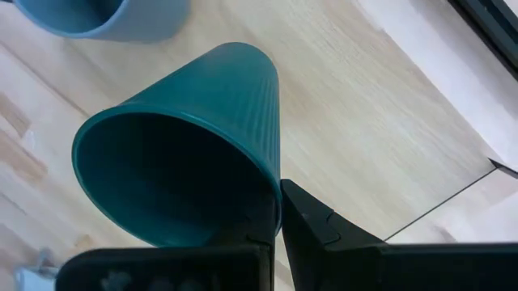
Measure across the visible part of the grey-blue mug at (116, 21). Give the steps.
True span ≈ 10.4 cm
Edge pixels: (32, 21), (184, 21)
Span in the image = 184 − 32 = 152 px
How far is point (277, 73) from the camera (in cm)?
22.6
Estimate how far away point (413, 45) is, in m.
0.243
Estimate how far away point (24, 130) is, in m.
0.336
